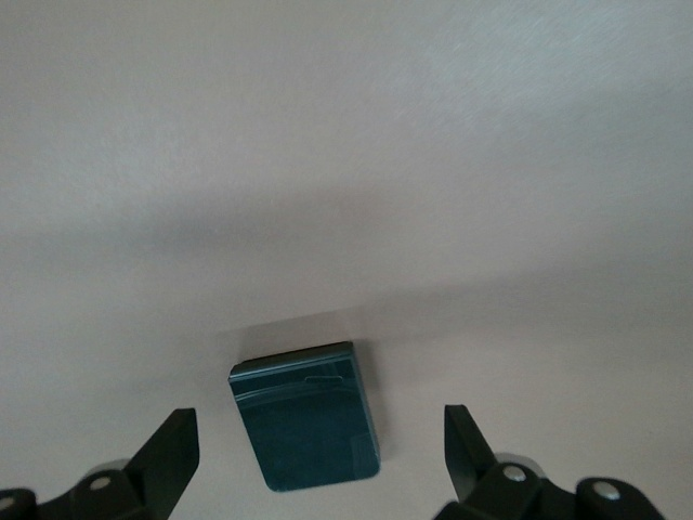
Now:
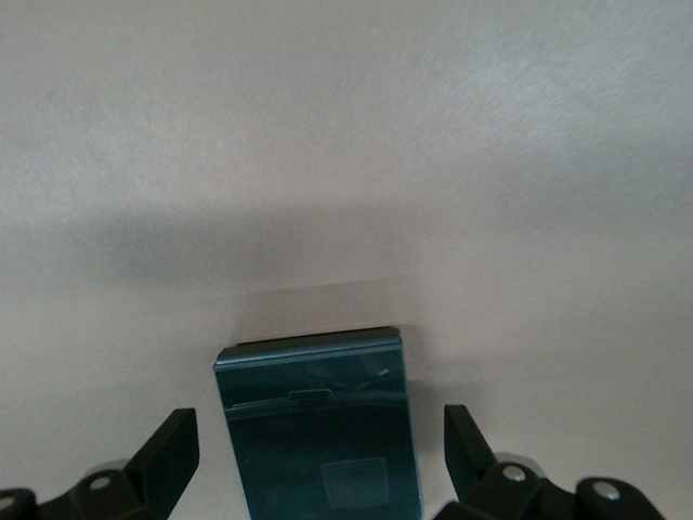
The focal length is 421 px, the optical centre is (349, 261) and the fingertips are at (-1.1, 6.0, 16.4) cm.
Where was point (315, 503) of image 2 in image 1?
[307, 466]
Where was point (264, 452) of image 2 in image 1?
[269, 432]
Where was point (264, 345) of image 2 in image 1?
[261, 361]
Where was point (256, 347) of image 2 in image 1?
[255, 363]
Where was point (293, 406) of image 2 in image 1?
[287, 394]
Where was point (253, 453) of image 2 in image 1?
[261, 434]
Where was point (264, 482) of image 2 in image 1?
[271, 453]
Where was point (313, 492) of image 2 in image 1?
[302, 457]
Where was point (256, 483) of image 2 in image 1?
[265, 454]
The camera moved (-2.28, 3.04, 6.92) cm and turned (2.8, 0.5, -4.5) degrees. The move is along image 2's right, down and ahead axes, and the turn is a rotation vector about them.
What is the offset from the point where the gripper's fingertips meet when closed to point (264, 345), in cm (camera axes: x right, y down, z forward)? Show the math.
Same point in image 1: (261, 361)
Lens distortion: small
With the camera's turn undone = (261, 361) rotated by (-2.8, -0.5, 4.5) degrees = (248, 376)
Shift in y = 376 - 345 = 31 px
Pixels from centre = 376 - 261 = 115 px
Depth = (focal length * move down - pixels from centre * move ahead) / shift = (421 * 3.04 - 115 * 6.92) / 31 = (1279.84 - 795.8) / 31 = 484.04 / 31 = 15.6 cm
Right of the camera = (x - centre x) * depth / focal length = (264 - 349) * 15.6 / 421 = -3.1 cm
Down from the camera = (y - centre y) * depth / focal length = (345 - 261) * 15.6 / 421 = 3.1 cm
Offset = (right, down, depth) - fingertips = (-3.1, 3.1, 15.6) - (-1.1, 6.0, 16.4) = (-2.0, -2.9, -0.8) cm
Between the fingers? no
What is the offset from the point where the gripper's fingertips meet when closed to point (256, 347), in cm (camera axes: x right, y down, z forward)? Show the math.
Same point in image 1: (255, 363)
Lens distortion: small
With the camera's turn undone = (255, 363) rotated by (-2.8, -0.5, 4.5) degrees = (241, 377)
Shift in y = 377 - 347 = 30 px
Pixels from centre = 377 - 261 = 116 px
Depth = (focal length * move down - pixels from centre * move ahead) / shift = (421 * 3.04 - 116 * 6.92) / 30 = (1279.84 - 802.72) / 30 = 477.12 / 30 = 15.9 cm
Right of the camera = (x - centre x) * depth / focal length = (256 - 349) * 15.9 / 421 = -3.5 cm
Down from the camera = (y - centre y) * depth / focal length = (347 - 261) * 15.9 / 421 = 3.2 cm
Offset = (right, down, depth) - fingertips = (-3.5, 3.2, 15.9) - (-1.1, 6.0, 16.4) = (-2.4, -2.8, -0.5) cm
Between the fingers? no
